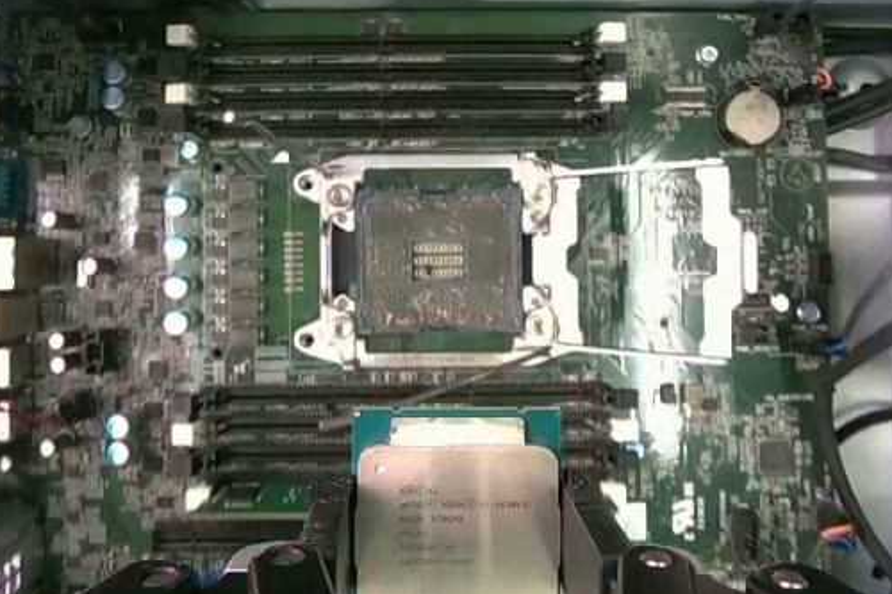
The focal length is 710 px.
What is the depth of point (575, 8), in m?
0.26
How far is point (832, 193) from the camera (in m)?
0.27
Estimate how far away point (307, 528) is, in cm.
12.7
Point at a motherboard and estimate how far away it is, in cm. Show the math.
Location: (313, 216)
Edge pixels: (40, 305), (826, 290)
Span in pixels = sqrt((826 - 40)^2 + (305 - 290)^2) = 786 px
Real span ≈ 28.4 cm
Distance from the camera = focal length * real span / span in pixels = 710 * 28.4 / 786 = 25.7 cm
